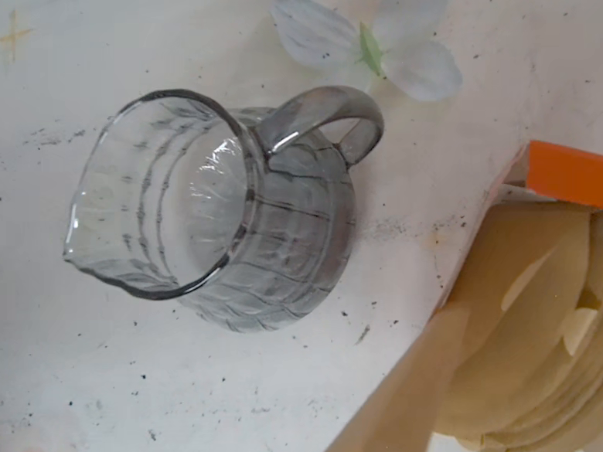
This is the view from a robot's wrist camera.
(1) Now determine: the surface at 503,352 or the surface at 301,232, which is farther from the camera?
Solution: The surface at 301,232 is further.
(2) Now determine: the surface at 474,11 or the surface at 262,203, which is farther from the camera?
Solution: The surface at 474,11 is further.
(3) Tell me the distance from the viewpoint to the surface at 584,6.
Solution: Somewhere near 9.6 in.
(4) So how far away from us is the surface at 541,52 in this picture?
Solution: 9.8 in from the camera.
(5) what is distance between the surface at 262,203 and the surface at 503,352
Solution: Around 4.0 in.
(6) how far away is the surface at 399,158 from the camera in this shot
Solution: Approximately 10.7 in.
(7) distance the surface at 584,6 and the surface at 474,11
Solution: Estimated: 2.2 in.
